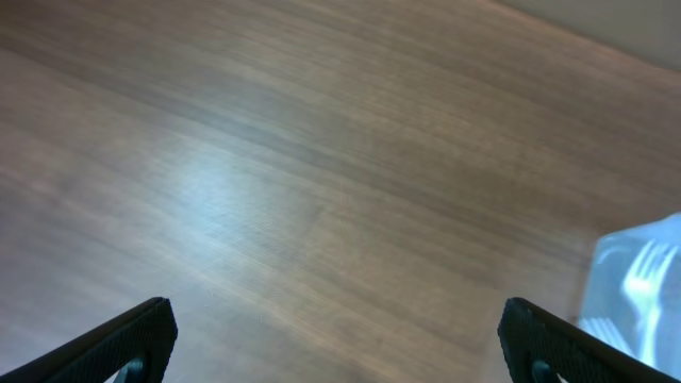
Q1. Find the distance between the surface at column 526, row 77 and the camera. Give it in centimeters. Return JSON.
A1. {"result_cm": 34.2}

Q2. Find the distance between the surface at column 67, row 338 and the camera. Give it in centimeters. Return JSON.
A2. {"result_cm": 26.0}

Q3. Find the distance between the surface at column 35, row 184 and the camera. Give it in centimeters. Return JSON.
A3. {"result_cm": 29.4}

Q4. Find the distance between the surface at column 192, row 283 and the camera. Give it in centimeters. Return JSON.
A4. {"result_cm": 27.5}

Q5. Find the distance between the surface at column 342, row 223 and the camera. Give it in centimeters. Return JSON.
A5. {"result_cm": 29.3}

